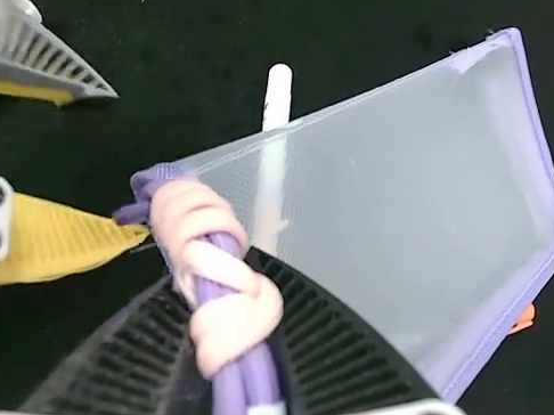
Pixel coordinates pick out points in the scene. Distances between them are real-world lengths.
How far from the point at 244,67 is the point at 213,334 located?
0.583ft

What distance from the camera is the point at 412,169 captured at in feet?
0.84

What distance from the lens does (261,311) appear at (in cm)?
10.0

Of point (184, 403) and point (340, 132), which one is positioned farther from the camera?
point (340, 132)

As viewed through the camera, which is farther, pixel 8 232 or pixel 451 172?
pixel 451 172

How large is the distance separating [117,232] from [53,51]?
0.06 meters

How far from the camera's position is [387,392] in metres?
0.09

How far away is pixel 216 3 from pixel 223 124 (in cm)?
6.2

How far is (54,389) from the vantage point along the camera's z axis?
0.267 ft

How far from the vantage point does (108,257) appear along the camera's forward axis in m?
0.15

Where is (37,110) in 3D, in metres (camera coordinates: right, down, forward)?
(-0.101, -0.041, 0.217)

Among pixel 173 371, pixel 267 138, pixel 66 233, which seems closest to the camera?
pixel 173 371

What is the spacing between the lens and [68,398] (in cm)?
8.0

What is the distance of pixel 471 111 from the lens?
0.916ft

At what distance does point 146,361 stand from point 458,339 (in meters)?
0.20

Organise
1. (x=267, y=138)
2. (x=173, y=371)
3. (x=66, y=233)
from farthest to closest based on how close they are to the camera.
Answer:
(x=267, y=138) → (x=66, y=233) → (x=173, y=371)

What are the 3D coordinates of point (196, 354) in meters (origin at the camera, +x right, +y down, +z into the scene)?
(-0.015, 0.027, 0.097)

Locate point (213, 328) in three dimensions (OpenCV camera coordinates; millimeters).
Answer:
(-12, 22, 95)

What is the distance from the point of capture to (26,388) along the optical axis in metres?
0.20

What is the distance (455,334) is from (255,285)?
0.18 metres

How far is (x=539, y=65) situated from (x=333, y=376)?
28.0 centimetres

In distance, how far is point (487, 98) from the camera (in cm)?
28.7
